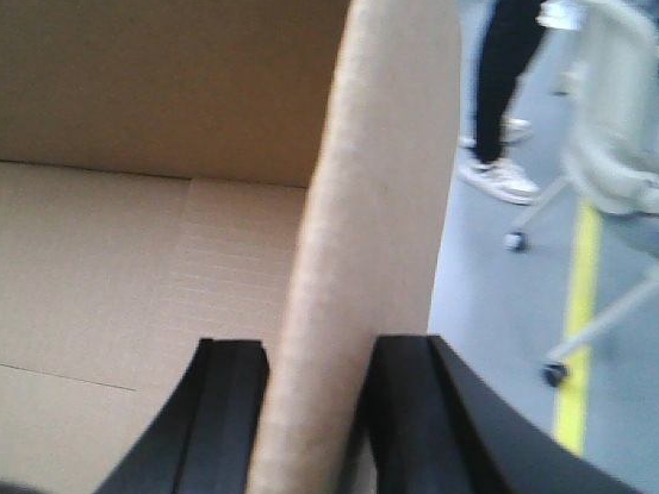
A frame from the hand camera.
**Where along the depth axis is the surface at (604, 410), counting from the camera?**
Maybe 142.2 cm.

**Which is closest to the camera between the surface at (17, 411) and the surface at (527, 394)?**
Closer: the surface at (17, 411)

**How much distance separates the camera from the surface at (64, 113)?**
Its depth is about 30.1 cm.

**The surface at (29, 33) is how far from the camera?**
It's about 20.8 cm away.

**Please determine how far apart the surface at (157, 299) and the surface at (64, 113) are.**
It's about 11.7 cm.

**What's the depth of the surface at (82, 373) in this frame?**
33.9 cm, roughly.

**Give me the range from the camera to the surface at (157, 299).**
About 34.8 cm from the camera.

